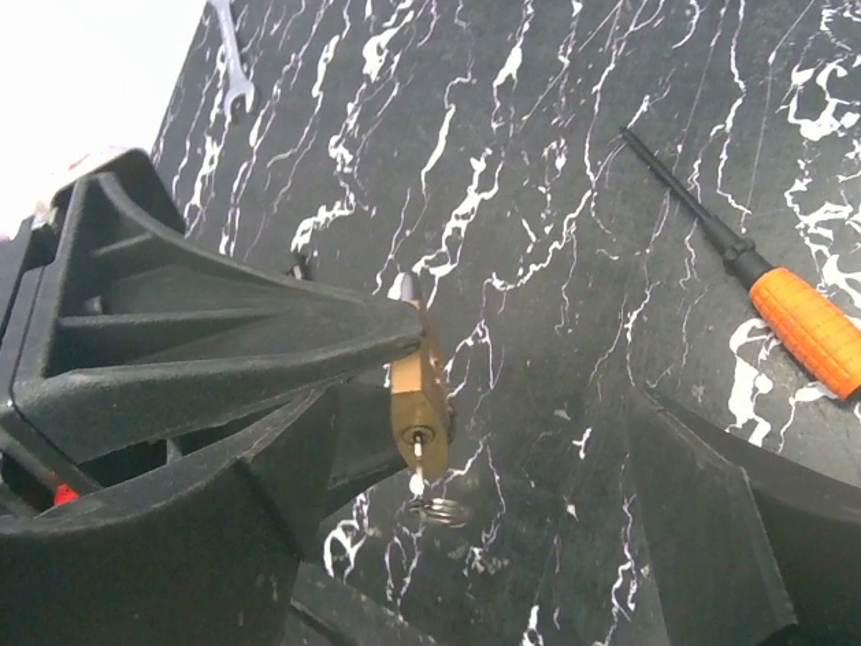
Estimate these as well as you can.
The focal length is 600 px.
Considering the thin black rod at (x=683, y=196) and the small silver key at (x=420, y=461), the one nearest the gripper tips turns out to be the small silver key.
The separation between the fingertips and the padlock at (x=419, y=400) measures 1.6 centimeters.
